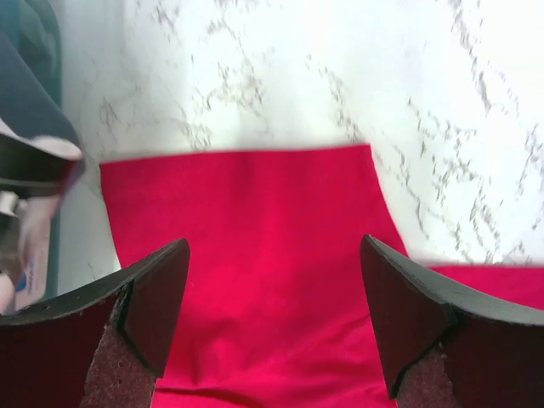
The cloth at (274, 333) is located 0.110 m from the end effector's fingertips.
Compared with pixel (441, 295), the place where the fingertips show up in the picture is higher.
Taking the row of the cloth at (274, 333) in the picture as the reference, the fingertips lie above it.
